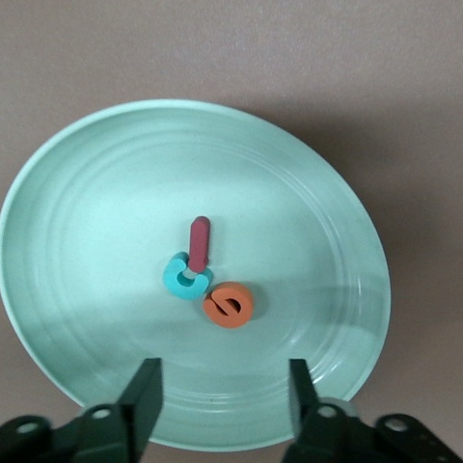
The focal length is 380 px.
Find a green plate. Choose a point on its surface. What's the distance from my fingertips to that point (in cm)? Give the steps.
Where the fingertips would meet: pixel (224, 377), depth ≈ 16.4 cm
Green plate: pixel (63, 252), depth ≈ 19.5 cm
Forward = object depth − fingertip depth = 19.5 − 16.4 = 3.1 cm
Right of the fingertips ≈ -8.6 cm
Down from the fingertips ≈ -5.4 cm
Straight-line distance = √(forward² + right² + down²) = √(3.1² + (-8.6)² + (-5.4)²) = 10.6 cm
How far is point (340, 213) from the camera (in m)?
0.168
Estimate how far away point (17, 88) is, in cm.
17.9
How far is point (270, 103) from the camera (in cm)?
17.1
